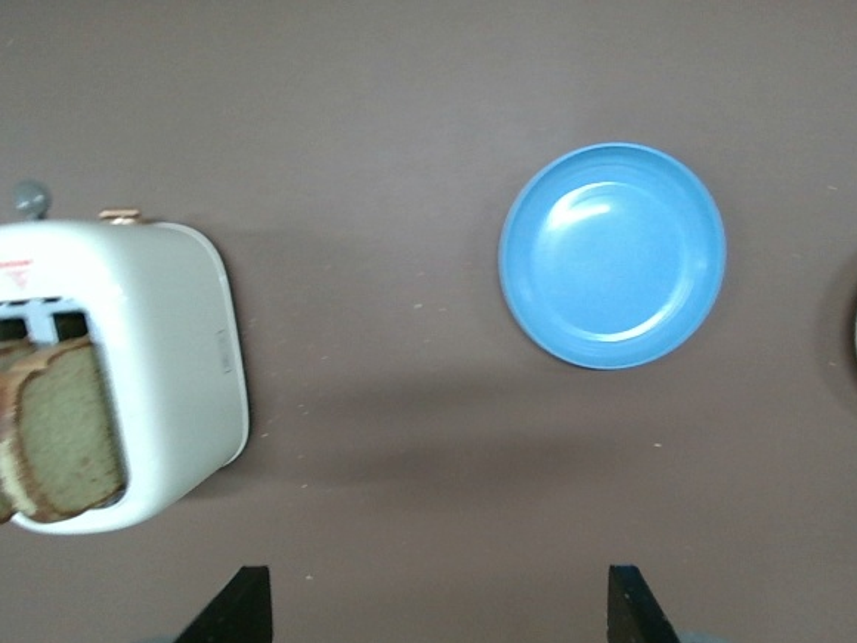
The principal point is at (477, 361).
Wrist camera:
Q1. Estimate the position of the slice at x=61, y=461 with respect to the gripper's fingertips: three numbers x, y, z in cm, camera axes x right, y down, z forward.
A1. [-25.2, 0.1, 19.3]

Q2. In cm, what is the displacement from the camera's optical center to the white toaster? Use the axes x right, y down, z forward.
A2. [-23.3, -5.2, 39.9]

